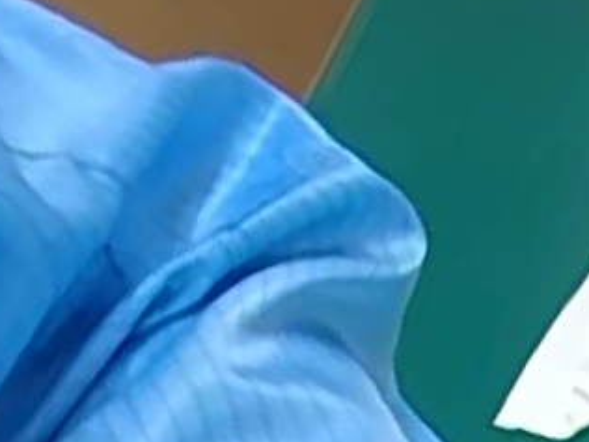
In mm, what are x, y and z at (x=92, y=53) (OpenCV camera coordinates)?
(-41, -34, 307)

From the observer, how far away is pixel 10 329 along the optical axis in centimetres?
25.0

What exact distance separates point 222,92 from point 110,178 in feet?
0.208

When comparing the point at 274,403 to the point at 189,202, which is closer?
the point at 274,403

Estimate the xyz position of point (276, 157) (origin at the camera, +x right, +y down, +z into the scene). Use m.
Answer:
(-0.004, -0.014, 0.336)

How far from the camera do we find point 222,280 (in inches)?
11.73

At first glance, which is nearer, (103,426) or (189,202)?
(103,426)

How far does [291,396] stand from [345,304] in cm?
4.7

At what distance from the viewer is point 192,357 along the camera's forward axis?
0.274m

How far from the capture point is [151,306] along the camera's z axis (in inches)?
11.56

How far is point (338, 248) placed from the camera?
318 millimetres

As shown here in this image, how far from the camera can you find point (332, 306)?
0.315 m

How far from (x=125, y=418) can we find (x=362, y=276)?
68mm

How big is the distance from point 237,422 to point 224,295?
27 millimetres

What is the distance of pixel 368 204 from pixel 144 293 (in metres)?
0.058

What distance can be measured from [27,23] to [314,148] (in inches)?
2.70

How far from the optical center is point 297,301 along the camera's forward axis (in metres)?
0.300

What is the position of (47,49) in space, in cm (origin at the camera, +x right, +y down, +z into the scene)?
(-4.9, -3.5, 30.6)

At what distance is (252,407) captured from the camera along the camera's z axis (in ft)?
0.893

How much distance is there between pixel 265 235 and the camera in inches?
11.94
